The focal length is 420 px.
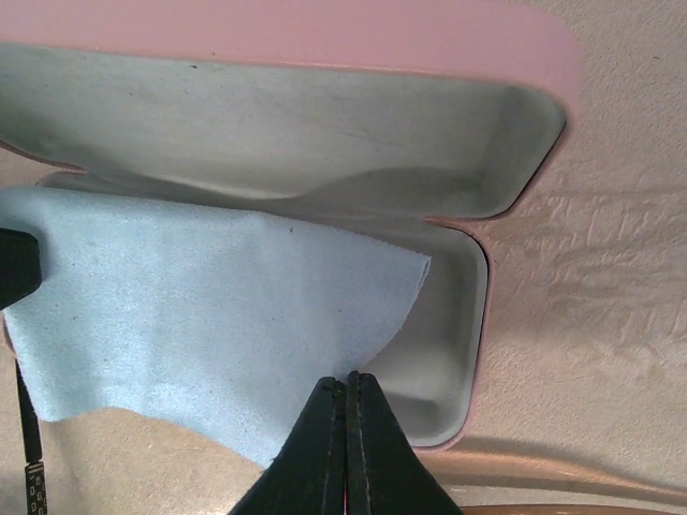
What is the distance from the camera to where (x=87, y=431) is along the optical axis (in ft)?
0.53

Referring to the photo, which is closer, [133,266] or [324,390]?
[324,390]

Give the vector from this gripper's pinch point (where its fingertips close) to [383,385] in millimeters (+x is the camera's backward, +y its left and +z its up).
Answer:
(-45, -13, -10)

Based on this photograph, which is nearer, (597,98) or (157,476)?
(597,98)

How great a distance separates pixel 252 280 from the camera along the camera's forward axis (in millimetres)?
122

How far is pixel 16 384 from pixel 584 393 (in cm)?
20.9

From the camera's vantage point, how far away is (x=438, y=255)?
0.440ft

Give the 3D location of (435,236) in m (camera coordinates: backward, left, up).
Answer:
(-0.131, -0.028, 0.006)

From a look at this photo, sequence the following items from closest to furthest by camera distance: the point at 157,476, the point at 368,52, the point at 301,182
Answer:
1. the point at 368,52
2. the point at 301,182
3. the point at 157,476

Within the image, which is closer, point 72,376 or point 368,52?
point 368,52

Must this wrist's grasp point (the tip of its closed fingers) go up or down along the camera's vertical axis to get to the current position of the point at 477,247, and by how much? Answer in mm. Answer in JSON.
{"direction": "up", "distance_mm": 36}

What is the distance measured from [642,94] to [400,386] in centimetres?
12.2

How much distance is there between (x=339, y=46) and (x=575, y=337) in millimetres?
117

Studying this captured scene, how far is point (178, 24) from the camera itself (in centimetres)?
7.0

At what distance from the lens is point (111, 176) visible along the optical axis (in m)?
0.15

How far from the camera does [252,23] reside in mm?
68

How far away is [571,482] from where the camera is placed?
0.432 feet

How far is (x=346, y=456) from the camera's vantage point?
0.07 meters

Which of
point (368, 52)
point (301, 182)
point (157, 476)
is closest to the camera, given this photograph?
point (368, 52)

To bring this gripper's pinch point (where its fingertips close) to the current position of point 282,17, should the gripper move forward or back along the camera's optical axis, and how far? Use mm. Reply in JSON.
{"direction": "back", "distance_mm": 29}

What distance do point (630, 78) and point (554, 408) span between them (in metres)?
0.11

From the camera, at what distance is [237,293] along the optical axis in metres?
0.12

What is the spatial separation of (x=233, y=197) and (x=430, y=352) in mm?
83

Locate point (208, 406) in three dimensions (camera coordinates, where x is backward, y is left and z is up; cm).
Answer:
(-12.6, 4.1, -4.6)

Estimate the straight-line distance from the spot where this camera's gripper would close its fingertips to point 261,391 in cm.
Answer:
3.2

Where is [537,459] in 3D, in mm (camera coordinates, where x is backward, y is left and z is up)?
(-134, -62, -66)

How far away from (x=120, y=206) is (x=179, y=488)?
10.5 centimetres
